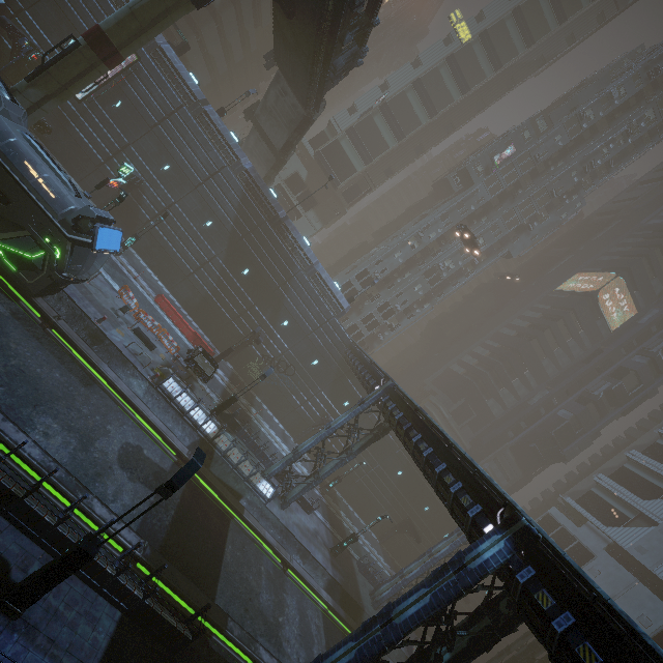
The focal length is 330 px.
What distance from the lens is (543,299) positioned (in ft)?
213

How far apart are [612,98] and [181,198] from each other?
63.7 meters

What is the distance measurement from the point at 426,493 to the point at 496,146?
51.1 meters

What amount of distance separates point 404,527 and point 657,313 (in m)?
57.3

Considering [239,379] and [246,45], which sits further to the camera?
[246,45]

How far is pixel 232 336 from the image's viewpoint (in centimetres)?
3478

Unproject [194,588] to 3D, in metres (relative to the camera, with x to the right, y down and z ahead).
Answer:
(-5.71, 10.71, 13.79)

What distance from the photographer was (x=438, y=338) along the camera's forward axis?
67.7m

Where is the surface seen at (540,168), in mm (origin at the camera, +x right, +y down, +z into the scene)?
(32921, -25732, 52281)

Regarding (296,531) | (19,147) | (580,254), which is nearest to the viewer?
(19,147)

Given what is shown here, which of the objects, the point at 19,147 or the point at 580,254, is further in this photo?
the point at 580,254

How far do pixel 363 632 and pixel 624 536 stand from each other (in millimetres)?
49805

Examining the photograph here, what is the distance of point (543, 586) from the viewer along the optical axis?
9.31 metres

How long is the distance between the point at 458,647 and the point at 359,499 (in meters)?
31.1

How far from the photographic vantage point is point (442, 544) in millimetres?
27984

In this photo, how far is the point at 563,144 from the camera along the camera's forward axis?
50406mm

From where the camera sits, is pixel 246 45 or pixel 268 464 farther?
pixel 246 45

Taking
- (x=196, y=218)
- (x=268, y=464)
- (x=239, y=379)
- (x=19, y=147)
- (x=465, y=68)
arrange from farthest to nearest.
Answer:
1. (x=465, y=68)
2. (x=239, y=379)
3. (x=196, y=218)
4. (x=268, y=464)
5. (x=19, y=147)

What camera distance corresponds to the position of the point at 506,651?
3177 centimetres

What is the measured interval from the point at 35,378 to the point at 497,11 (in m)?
73.2

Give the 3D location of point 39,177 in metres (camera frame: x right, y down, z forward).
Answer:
(-13.06, -6.89, 14.84)

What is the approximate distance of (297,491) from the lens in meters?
24.5

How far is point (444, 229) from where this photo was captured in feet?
165
